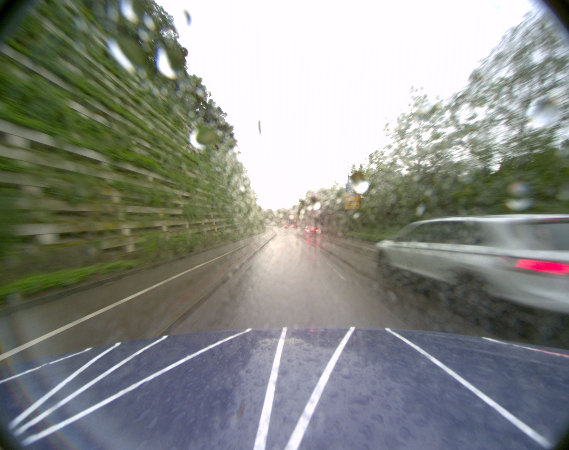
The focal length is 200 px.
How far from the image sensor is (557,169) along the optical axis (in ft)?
21.7

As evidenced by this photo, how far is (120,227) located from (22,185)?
262 centimetres

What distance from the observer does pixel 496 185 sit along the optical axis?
7.16 metres

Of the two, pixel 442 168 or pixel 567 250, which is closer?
pixel 567 250

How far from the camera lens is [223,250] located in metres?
12.4

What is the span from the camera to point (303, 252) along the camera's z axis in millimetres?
12061

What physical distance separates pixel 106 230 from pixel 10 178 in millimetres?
2431

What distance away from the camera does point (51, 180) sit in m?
4.83

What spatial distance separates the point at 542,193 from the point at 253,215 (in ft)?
123

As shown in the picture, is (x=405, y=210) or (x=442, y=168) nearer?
(x=442, y=168)

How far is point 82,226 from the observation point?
569 centimetres

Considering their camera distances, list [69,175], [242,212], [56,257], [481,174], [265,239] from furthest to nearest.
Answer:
[242,212]
[265,239]
[481,174]
[69,175]
[56,257]

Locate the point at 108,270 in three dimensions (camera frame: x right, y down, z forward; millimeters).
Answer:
(-4863, 1178, 5488)

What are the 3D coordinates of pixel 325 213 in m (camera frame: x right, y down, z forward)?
(6.33, -2.13, 31.74)

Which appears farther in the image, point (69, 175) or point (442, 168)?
point (442, 168)

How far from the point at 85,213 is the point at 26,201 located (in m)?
1.27

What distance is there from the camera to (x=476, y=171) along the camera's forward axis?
938cm

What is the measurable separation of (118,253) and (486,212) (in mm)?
14930

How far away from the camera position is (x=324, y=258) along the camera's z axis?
9574 mm

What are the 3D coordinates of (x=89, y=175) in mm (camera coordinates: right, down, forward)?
(-5992, -1575, 6112)

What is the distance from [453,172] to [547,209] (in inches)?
122

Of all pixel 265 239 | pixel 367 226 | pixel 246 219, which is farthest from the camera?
pixel 246 219

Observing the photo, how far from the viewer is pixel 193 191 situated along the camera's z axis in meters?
13.8
